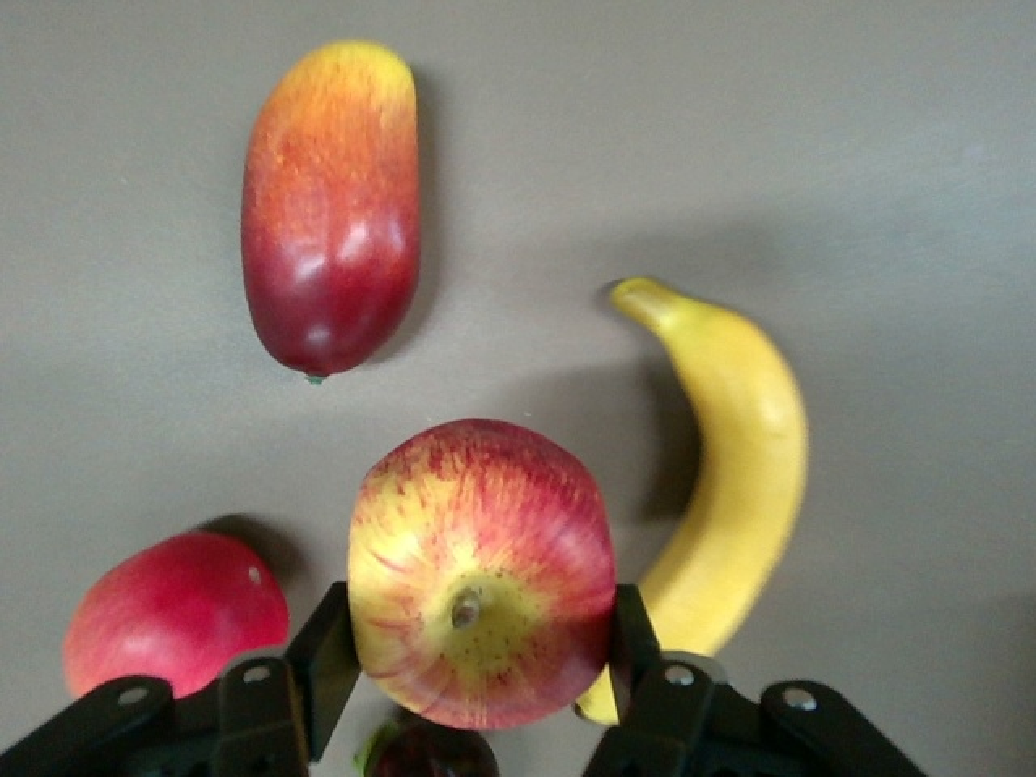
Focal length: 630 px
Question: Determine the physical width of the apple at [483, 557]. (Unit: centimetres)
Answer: 6.0 cm

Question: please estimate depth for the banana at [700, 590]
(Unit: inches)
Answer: 9.7 in

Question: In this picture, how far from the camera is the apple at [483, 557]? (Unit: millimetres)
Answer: 135 mm

